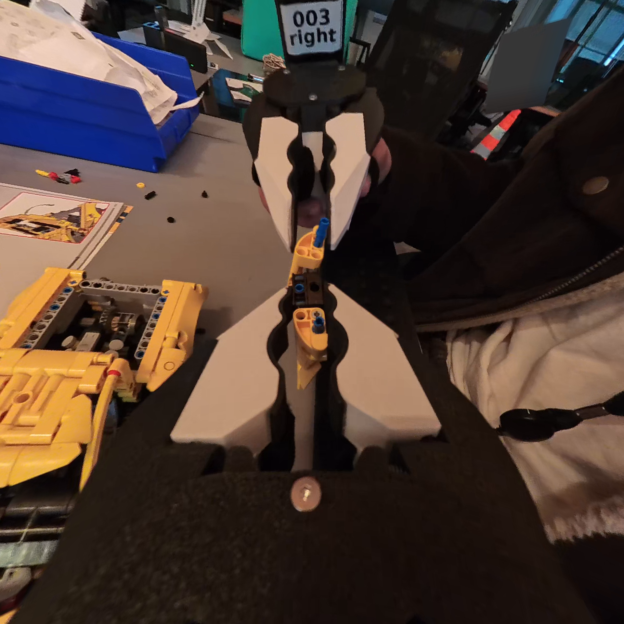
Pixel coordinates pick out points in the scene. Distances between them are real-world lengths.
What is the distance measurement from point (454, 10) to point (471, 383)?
3.959ft

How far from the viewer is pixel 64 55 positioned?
329mm

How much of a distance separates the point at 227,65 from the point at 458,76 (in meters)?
0.756

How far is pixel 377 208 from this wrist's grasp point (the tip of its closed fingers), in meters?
0.194

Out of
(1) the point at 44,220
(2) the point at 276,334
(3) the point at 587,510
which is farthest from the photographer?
(1) the point at 44,220

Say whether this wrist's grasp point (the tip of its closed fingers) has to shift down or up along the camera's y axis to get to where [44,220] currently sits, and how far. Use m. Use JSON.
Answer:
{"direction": "up", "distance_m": 0.085}

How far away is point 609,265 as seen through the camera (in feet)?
0.674

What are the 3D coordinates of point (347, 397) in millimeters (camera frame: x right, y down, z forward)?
(10, 24, 73)

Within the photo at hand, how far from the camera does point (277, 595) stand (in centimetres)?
3.9

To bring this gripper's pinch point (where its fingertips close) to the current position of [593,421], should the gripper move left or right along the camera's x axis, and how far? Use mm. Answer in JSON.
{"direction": "right", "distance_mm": 200}

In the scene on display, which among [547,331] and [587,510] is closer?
[587,510]

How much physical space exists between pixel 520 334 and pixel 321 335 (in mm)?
252

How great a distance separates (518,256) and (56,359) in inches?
14.86

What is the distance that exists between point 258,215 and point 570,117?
351 mm

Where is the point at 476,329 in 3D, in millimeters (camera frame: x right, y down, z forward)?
(203, 22, 323)

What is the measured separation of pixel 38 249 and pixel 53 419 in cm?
23.2

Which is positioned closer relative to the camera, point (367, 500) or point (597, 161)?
point (367, 500)

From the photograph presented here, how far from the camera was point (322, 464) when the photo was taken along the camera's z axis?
185mm

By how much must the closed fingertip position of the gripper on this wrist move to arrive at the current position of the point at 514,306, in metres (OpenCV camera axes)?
(0.204, 0.009, 0.112)

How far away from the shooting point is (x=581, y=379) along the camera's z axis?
0.199 metres

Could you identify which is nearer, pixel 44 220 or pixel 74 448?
pixel 74 448

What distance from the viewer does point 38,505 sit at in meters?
0.121

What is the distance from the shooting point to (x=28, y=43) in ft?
1.083

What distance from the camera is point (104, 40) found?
415 mm

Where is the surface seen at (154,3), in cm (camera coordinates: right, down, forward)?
(-68.0, -132.9, 112.9)

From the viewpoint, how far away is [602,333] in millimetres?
198

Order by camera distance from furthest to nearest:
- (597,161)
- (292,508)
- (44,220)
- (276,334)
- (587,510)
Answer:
(44,220), (597,161), (587,510), (276,334), (292,508)
